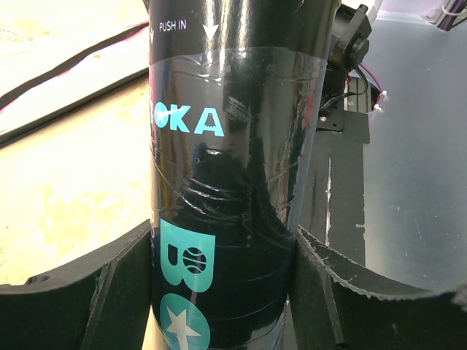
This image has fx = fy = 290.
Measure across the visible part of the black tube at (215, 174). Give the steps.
Actual size ≈ 5.3 cm
Endpoints: (152, 174), (306, 174)
Apparent size = 306 - 152 = 154 px
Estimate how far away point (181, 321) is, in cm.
10.1
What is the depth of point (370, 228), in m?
0.378
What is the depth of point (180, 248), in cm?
9.4
